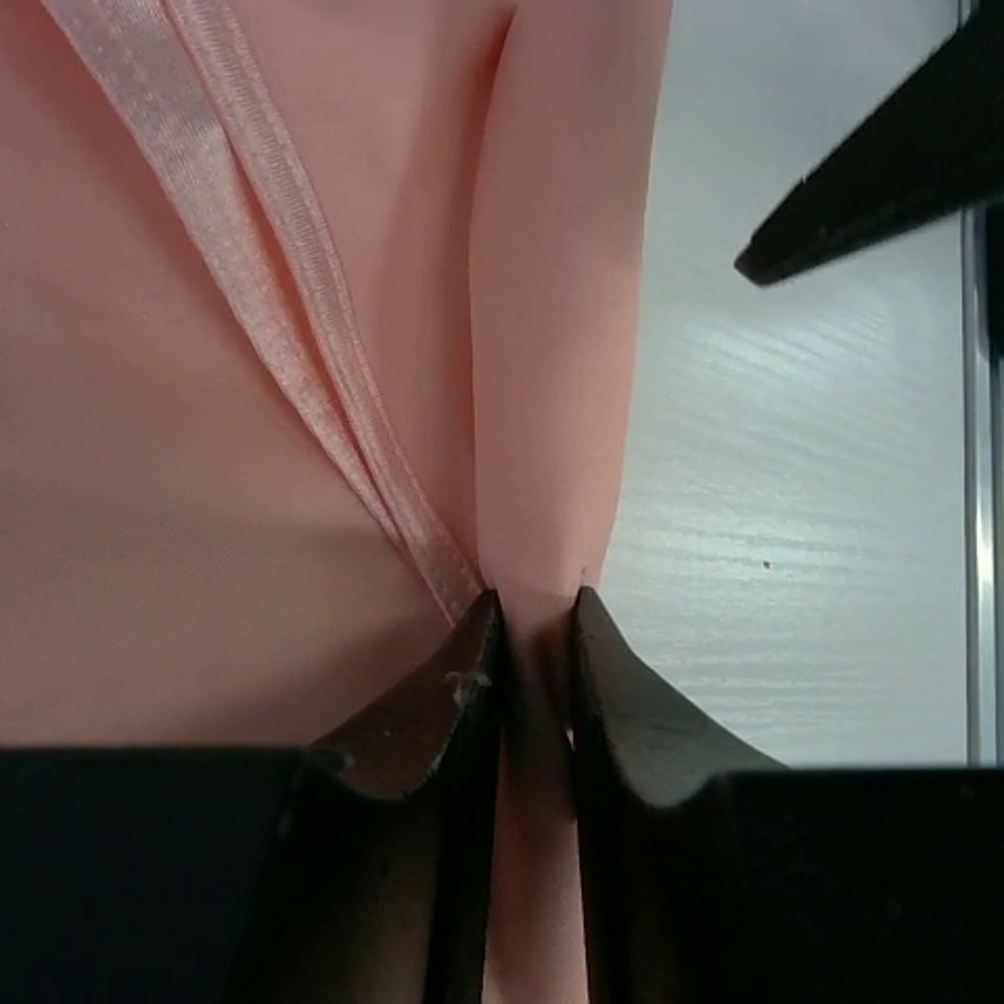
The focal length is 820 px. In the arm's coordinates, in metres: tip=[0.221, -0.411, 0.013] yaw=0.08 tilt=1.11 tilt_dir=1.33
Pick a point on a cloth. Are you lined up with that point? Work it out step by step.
Cloth: pixel (249, 291)
Spot straight below the gripper: (529, 608)
Offset right in the image ~ -0.050 m
Offset up in the image ~ 0.051 m
Image right, in the arm's axes = (cos(yaw), sin(yaw)) = (cos(0.08), sin(0.08)) = (0.997, 0.080)
Image up, in the arm's axes = (-sin(yaw), cos(yaw)) = (-0.080, 0.997)
Move = offset right * image right + offset up * image up = -0.050 * (0.997, 0.080) + 0.051 * (-0.080, 0.997) = (-0.054, 0.047) m
New position = tip + move = (0.221, -0.411) + (-0.054, 0.047) = (0.167, -0.364) m
Length of the move = sqrt((-0.054)**2 + 0.047**2) = 0.072 m
Lined up (within 0.02 m)? 0.072 >= 0.02, so no
